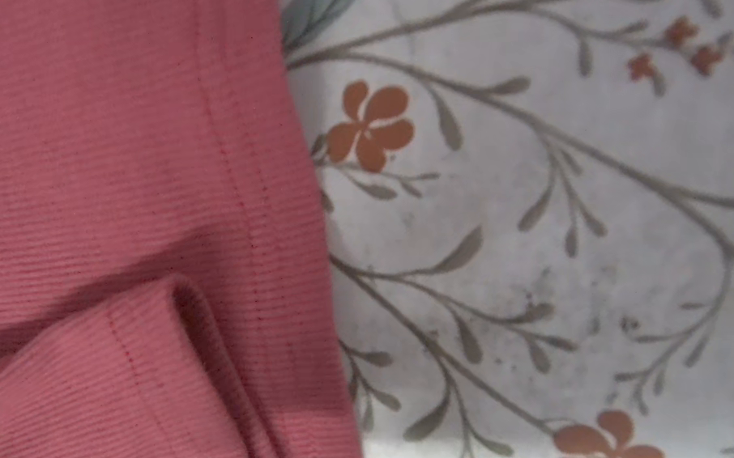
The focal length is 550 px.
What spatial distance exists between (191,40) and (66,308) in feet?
0.184

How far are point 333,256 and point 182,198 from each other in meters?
0.032

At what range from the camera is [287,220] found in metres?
0.105

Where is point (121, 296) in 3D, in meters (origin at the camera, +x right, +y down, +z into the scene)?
(-0.048, 0.012, 0.098)

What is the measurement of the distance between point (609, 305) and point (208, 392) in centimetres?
7.7

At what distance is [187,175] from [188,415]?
0.148 feet

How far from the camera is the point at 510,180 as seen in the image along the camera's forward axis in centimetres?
11.0

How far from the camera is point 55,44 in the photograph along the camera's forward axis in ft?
0.314

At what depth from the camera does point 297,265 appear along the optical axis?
0.107 m

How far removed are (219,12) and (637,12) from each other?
68mm

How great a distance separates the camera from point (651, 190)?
0.109m

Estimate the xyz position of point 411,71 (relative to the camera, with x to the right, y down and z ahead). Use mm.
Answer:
(6, -26, 108)

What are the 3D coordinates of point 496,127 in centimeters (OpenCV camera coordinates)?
(2.1, -1.6, 10.8)

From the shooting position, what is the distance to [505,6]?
0.105 metres

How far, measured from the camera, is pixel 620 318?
0.112 m

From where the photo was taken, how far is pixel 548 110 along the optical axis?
0.108 meters

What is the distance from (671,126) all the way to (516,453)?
6.2cm

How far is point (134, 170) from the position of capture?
3.94 inches
